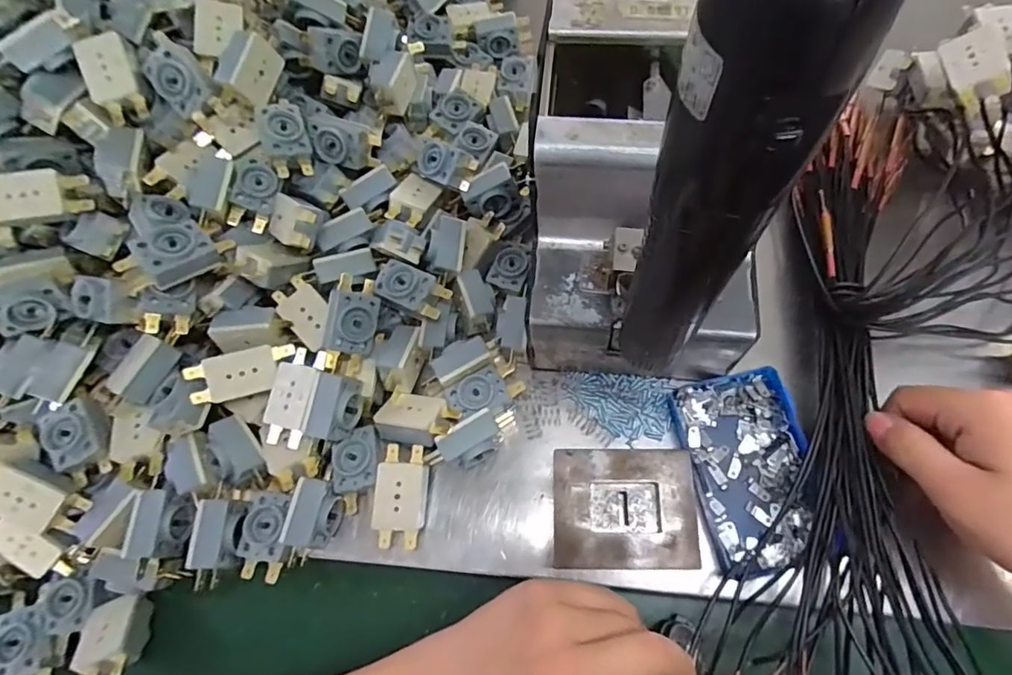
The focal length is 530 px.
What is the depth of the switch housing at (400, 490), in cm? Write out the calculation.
Edges: (395, 443), (384, 549)
Actual span ≈ 6.3 cm
Span in the image = √((395 - 384)² + (549 - 443)²) = 107 px
Depth = focal length × actual span / span in the image = 530 × 6.3 / 107 = 31.2 cm
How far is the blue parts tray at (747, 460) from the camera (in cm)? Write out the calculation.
Edges: (722, 377), (782, 570)
Actual span ≈ 12.0 cm
Span in the image = √((782 - 722)² + (570 - 377)²) = 202 px
Depth = focal length × actual span / span in the image = 530 × 12.0 / 202 = 31.5 cm
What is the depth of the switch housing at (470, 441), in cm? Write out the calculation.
Edges: (429, 465), (512, 409)
Actual span ≈ 6.1 cm
Span in the image = √((512 - 429)² + (465 - 409)²) = 100 px
Depth = focal length × actual span / span in the image = 530 × 6.1 / 100 = 32.3 cm
